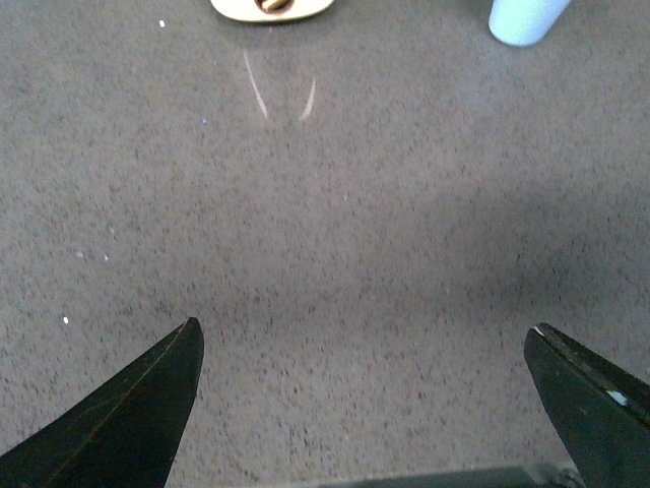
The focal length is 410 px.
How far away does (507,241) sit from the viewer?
0.32m

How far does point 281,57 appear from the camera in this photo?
405 mm

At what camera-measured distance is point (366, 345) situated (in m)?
0.28

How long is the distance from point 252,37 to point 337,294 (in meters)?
0.29

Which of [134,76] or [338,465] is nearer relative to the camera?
[338,465]

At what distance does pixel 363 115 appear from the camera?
1.223 ft

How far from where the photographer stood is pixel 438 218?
326 millimetres

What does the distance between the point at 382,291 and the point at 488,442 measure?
118 millimetres

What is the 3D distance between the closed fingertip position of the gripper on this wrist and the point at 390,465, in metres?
0.19

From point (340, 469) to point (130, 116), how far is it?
1.128 feet

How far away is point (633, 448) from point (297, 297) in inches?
9.38

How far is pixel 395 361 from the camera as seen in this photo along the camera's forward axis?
27.6 centimetres

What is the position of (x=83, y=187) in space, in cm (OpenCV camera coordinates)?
(-20.3, -5.2, 34.0)

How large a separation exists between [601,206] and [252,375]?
0.31 m

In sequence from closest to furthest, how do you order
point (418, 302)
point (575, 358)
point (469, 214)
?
point (575, 358) < point (418, 302) < point (469, 214)

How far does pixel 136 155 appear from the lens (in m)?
0.35

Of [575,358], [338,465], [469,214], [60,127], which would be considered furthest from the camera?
[60,127]

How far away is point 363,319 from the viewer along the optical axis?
11.39 inches

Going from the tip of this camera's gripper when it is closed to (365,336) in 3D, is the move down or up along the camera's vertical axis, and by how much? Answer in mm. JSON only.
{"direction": "down", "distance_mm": 39}

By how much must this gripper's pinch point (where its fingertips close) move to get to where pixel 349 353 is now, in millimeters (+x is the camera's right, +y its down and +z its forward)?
(8, 50, 177)

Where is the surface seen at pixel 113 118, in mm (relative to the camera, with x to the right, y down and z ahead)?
(-195, -121, 371)

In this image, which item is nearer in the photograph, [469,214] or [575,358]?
[575,358]

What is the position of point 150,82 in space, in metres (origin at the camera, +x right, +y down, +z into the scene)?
(-0.169, -0.162, 0.391)

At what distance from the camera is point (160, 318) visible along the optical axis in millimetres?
290

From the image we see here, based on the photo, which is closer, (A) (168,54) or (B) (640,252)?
(B) (640,252)

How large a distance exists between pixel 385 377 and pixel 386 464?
0.05 metres

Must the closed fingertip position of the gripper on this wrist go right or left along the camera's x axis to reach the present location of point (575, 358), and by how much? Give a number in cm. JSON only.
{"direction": "right", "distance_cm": 4.4}
